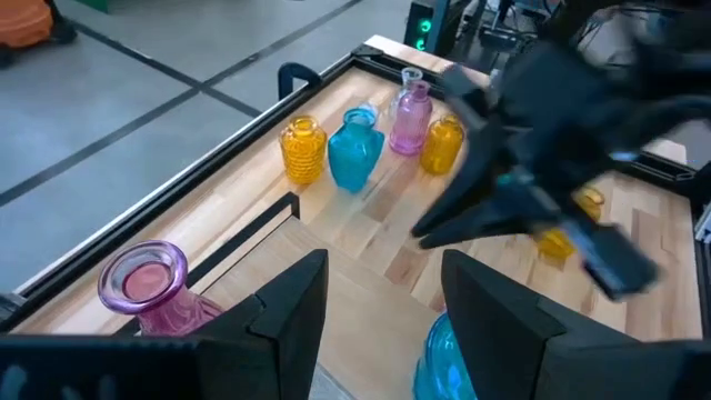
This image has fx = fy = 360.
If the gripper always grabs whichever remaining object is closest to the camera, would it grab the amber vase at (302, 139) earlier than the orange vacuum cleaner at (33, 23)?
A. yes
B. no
A
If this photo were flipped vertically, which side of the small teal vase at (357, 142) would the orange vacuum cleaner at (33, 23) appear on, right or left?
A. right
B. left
B
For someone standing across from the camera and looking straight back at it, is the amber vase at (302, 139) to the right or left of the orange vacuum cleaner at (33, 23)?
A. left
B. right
A
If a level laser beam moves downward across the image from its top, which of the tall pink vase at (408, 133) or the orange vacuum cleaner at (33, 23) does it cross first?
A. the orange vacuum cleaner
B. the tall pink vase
A
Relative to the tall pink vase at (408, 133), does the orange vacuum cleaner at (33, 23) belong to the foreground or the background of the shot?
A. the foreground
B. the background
B
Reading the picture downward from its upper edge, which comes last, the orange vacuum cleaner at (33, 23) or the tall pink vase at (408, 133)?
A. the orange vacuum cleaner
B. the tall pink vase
B
